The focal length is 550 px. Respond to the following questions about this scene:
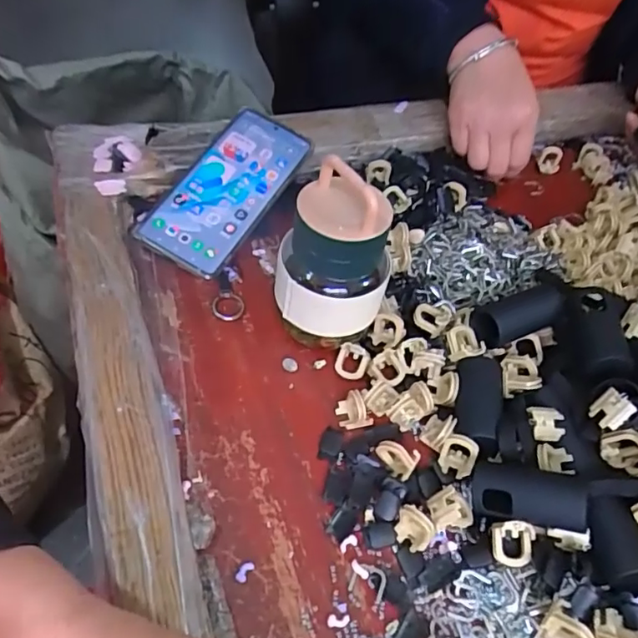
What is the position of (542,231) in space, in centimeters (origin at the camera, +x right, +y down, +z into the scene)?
(20.0, -7.8, 49.0)

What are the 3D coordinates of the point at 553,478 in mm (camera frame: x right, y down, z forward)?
(133, 90, 310)

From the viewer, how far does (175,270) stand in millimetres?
432

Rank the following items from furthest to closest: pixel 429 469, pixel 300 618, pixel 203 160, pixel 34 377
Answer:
pixel 34 377, pixel 203 160, pixel 429 469, pixel 300 618

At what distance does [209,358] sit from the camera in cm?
38.8

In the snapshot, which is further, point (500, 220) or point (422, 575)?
point (500, 220)

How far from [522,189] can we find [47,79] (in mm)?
695

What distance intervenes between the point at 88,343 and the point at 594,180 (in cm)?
49.6

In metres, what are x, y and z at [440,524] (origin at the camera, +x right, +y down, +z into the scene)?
(0.071, 0.120, 0.317)

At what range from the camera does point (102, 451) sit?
321 mm

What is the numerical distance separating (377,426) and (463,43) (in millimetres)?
363

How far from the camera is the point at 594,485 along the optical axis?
1.040 ft

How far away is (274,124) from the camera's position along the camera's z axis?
1.608 ft

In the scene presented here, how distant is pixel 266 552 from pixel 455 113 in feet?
1.329

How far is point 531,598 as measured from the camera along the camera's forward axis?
30.4 cm

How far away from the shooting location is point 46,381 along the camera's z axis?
0.852 metres

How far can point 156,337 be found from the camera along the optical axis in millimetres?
392

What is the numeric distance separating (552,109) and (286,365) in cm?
41.3

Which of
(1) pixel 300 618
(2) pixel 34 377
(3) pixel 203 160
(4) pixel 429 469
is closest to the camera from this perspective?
(1) pixel 300 618

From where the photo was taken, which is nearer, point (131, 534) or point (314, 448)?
point (131, 534)

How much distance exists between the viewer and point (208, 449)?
0.343m

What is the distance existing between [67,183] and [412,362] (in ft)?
1.049

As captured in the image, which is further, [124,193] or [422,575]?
[124,193]
